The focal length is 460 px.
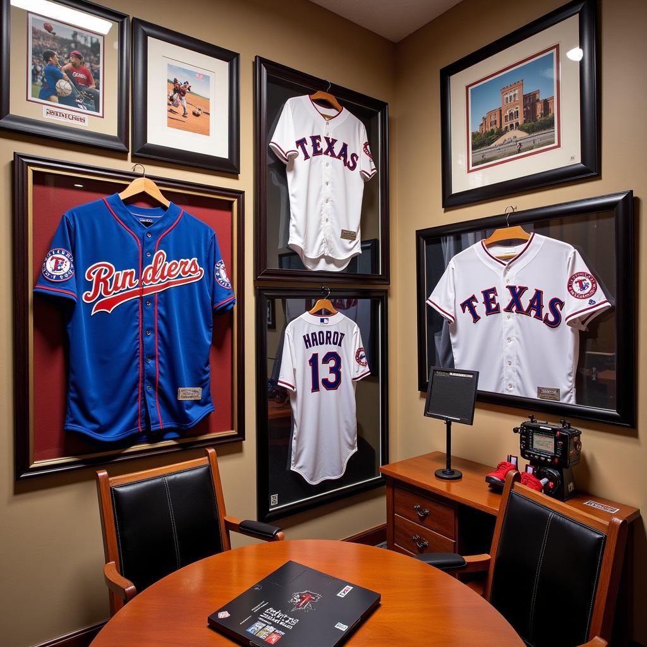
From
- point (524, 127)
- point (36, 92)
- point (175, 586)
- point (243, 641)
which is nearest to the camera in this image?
point (243, 641)

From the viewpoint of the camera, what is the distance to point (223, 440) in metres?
2.42

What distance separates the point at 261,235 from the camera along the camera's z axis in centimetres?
255

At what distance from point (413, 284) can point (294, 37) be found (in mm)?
1663

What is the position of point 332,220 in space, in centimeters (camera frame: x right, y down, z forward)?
(5, -63, 282)

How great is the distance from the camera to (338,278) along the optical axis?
2879mm

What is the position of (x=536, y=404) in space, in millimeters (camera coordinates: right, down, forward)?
(1080, 408, 2336)

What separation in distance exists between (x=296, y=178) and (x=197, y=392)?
134cm

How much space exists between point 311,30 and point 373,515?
311 cm

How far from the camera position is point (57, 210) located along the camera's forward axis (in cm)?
198

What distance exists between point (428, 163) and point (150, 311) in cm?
195

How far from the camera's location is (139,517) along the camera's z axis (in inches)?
66.6

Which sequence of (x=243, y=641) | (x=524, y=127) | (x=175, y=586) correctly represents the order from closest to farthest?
(x=243, y=641), (x=175, y=586), (x=524, y=127)

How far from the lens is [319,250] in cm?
278

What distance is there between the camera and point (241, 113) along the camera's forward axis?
2.52m

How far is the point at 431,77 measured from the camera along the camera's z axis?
2.96 meters

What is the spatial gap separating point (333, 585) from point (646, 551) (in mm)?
1499

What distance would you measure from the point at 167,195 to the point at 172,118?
0.38m

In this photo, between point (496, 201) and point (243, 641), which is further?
point (496, 201)

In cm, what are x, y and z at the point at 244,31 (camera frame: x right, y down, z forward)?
(-43, -159, 252)

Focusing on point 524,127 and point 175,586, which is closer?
point 175,586

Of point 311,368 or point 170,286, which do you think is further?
point 311,368

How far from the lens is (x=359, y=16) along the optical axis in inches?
114
